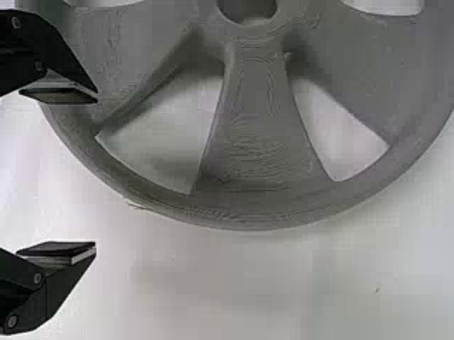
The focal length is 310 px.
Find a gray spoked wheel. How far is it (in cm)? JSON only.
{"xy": [390, 61], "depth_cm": 20.8}
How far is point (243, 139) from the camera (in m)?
0.20
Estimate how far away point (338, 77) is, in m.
0.21
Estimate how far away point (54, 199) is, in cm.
22.3
